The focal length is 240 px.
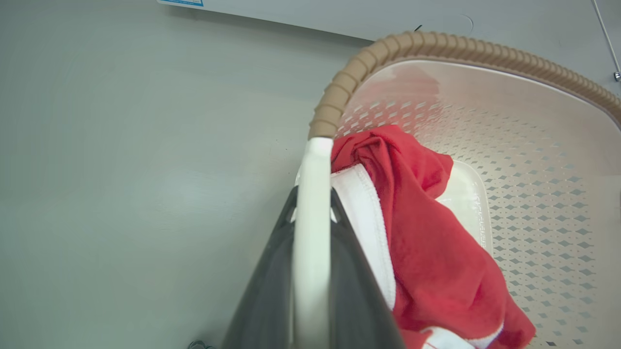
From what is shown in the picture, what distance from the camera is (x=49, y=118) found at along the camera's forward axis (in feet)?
0.923

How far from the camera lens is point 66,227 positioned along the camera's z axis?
0.871 feet

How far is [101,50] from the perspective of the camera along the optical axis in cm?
30.9

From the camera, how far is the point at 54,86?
288 millimetres

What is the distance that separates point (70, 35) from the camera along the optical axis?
0.985 ft

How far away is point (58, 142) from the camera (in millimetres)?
281

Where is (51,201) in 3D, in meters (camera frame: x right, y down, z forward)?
(-0.313, 0.021, 0.268)

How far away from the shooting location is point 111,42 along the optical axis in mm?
312

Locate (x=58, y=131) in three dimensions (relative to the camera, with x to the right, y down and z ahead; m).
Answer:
(-0.319, -0.066, 0.283)

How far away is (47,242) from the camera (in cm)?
26.0

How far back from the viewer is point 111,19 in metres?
0.316

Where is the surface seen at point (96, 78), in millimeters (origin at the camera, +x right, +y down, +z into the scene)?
(-288, -141, 302)
